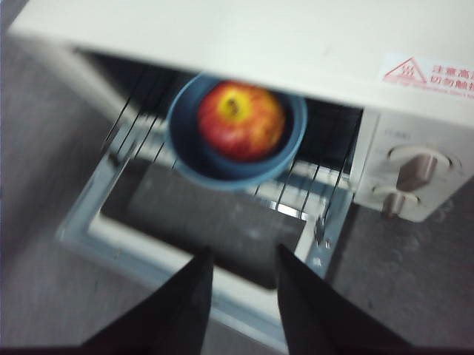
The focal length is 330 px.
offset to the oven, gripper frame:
right: 9.1 cm, up: 1.3 cm, forward: 10.1 cm
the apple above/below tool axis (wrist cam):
up: 1.9 cm
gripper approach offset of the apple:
16.3 cm
